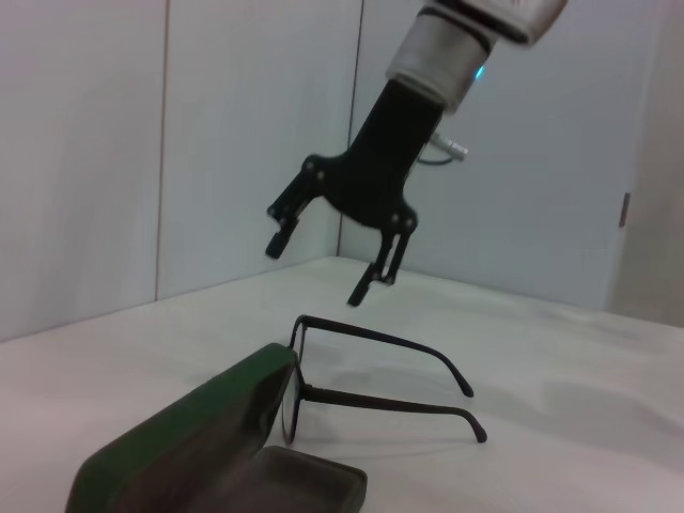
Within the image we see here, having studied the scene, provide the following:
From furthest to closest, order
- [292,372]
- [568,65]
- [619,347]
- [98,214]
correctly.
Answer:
1. [568,65]
2. [619,347]
3. [98,214]
4. [292,372]

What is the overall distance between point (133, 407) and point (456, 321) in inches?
15.40

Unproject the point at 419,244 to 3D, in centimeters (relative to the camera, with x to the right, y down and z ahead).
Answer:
(12.2, -2.2, 93.9)

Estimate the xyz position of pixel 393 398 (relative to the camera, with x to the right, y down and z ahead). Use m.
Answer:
(0.045, 0.107, 0.504)

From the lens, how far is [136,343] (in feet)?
1.827

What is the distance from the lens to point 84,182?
56.0 cm

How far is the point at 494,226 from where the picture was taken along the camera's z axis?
883 millimetres

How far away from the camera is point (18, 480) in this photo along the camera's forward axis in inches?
13.81

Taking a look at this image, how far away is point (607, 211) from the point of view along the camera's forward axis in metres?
0.814

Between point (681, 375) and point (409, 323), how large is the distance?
0.263 m

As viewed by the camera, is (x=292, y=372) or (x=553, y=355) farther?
(x=553, y=355)

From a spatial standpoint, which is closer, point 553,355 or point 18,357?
point 18,357

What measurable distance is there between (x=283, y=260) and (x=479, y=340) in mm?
310

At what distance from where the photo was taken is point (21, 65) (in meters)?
0.488

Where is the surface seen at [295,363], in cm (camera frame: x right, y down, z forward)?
(-2.2, 5.9, 36.6)

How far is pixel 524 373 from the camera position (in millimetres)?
586

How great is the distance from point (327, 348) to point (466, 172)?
0.400 metres

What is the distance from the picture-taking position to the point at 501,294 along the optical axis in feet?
2.857

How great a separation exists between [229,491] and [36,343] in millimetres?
279

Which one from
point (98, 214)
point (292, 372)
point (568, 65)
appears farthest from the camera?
point (568, 65)

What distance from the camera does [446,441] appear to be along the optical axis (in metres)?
0.442

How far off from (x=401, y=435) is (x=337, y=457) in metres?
0.058

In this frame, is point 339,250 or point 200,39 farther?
point 339,250
